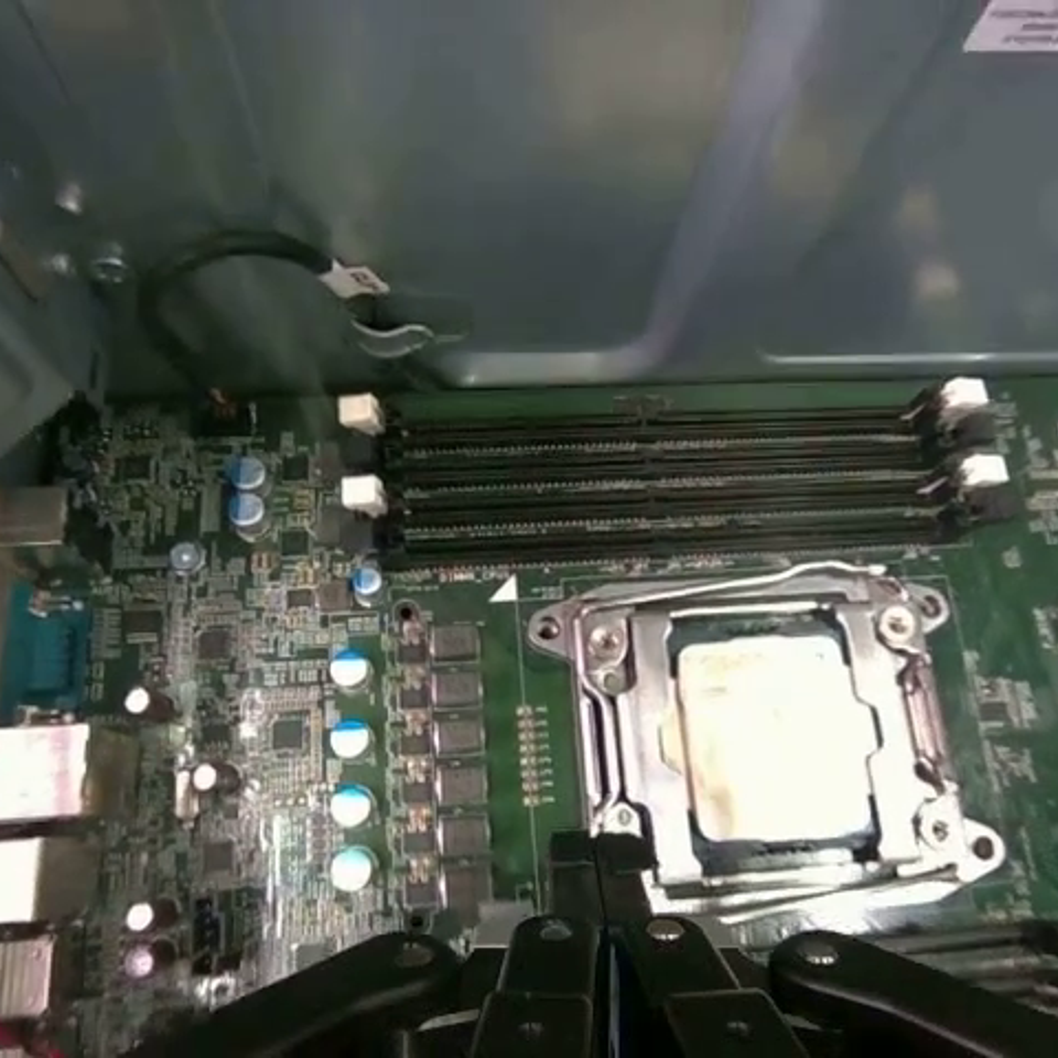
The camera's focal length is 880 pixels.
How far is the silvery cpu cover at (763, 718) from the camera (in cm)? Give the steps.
True size ≈ 7.4 cm
Opposite edges: (748, 579), (786, 912)
Apparent size = √((786 − 748)² + (912 − 579)²) = 335 px
Distance from the camera = focal length × true size ÷ apparent size = 880 × 7.4 ÷ 335 = 19.4 cm
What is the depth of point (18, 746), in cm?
15.8
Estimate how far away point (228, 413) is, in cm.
20.3
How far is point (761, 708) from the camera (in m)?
0.19
